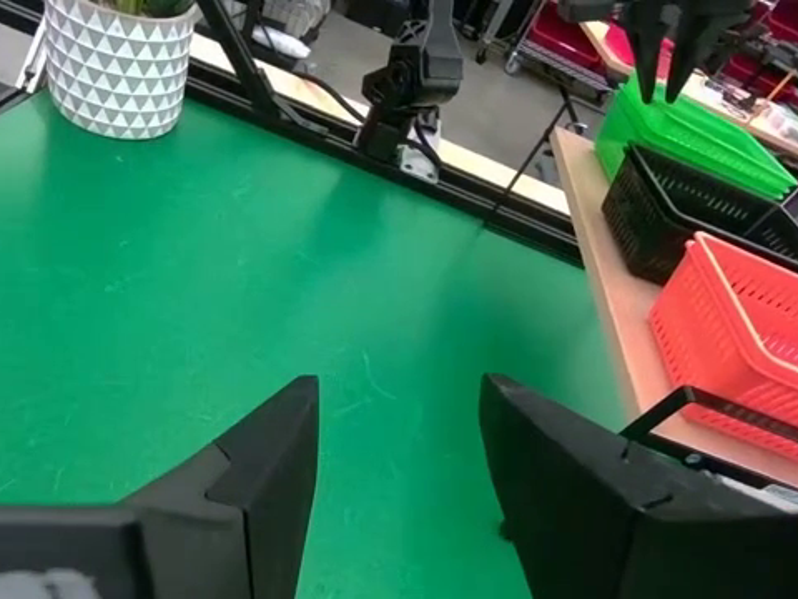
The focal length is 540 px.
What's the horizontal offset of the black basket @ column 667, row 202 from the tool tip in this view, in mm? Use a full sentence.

The lateral shift required before the jaws line up with the black basket @ column 667, row 202 is 206 millimetres right.

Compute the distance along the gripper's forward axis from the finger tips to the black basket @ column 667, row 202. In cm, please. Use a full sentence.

Projected onto the approach axis, the distance from the fingertips to the black basket @ column 667, row 202 comes to 27.1 centimetres.

